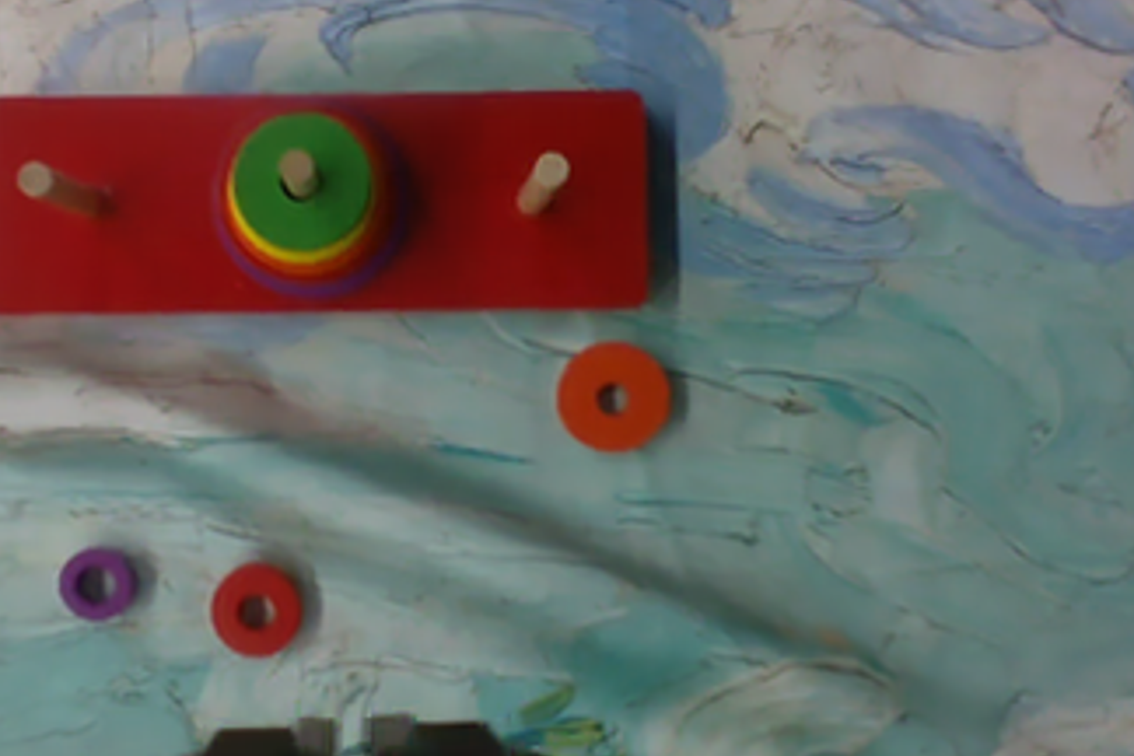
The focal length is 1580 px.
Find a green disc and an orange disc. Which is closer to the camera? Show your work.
Green disc: at (313, 222), depth ≈ 38.6 cm
Orange disc: at (617, 397), depth ≈ 42.5 cm
Compare the depths: 38.6 < 42.5
Answer: green disc
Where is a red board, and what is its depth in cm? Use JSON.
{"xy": [141, 257], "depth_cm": 42.1}
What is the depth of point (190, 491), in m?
0.425
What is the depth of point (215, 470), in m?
0.425
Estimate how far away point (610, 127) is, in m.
0.421
